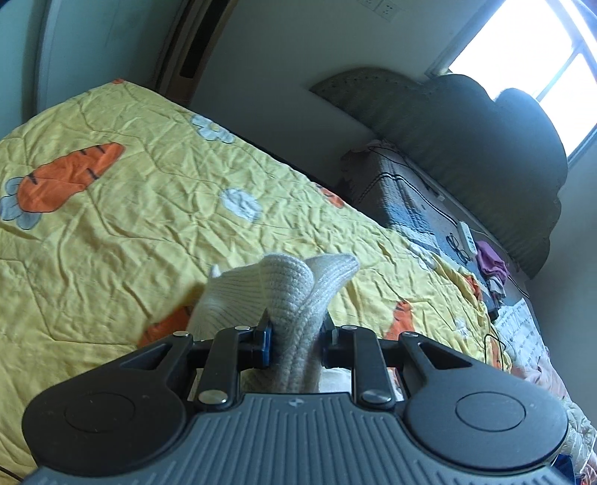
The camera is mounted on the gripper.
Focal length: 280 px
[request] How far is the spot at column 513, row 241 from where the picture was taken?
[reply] 149.4cm
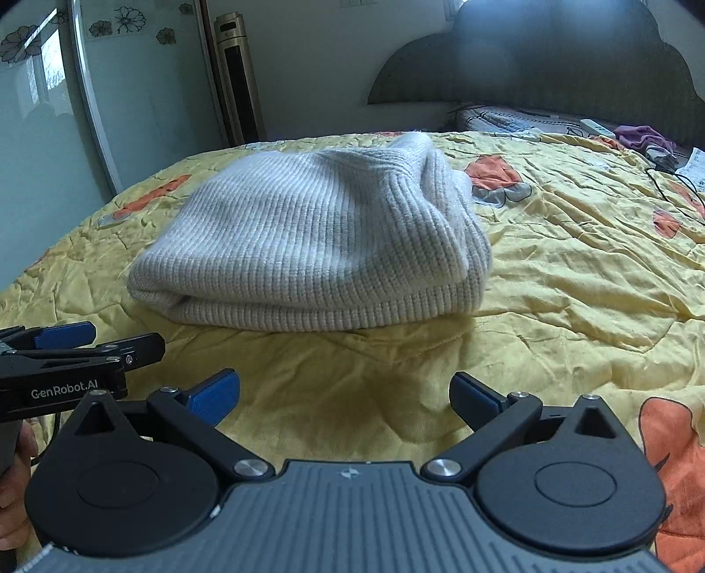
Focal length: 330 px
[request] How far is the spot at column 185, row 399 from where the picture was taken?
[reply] 9.1cm
